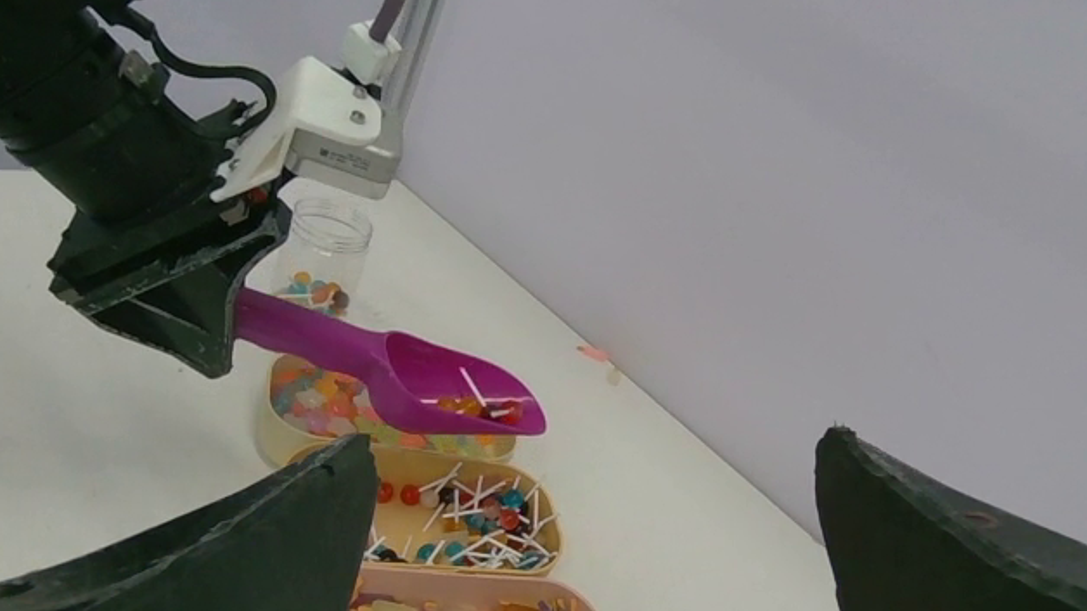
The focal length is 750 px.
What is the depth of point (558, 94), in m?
0.838
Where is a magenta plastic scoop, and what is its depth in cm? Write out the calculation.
Position in the image: (412, 373)
Endpoints: (375, 410), (401, 332)
Apparent size = √((401 - 375)² + (410 - 332)²) = 82 px
Physical size ≈ 4.6 cm
Depth = focal length · physical size / apparent size = 750 · 4.6 / 82 = 42.1 cm
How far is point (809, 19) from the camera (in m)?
0.663
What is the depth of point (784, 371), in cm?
72.9
